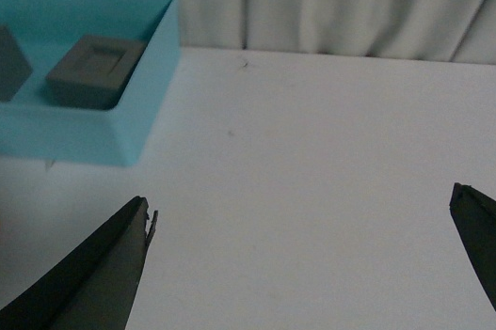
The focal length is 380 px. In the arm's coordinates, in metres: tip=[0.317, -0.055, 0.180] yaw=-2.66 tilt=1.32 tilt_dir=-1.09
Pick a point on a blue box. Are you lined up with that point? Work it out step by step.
Blue box: pixel (107, 138)
Spot straight below the gripper: below the picture
Gap right in the picture ≈ -0.159 m
Gap up in the picture ≈ 0.203 m
Picture right, in the arm's axes = (cos(yaw), sin(yaw)) = (cos(-2.66), sin(-2.66)) = (-0.886, -0.463)
Picture up, in the arm's axes = (-sin(yaw), cos(yaw)) = (0.463, -0.886)
Move = gap right * picture right + gap up * picture up = -0.159 * (-0.886, -0.463) + 0.203 * (0.463, -0.886) = (0.235, -0.106) m
Target = tip + move = (0.317, -0.055) + (0.235, -0.106) = (0.552, -0.161) m
Length of the move = sqrt(0.235^2 + (-0.106)^2) = 0.258 m
Lined up (within 0.02 m)? 0.258 >= 0.02, so no
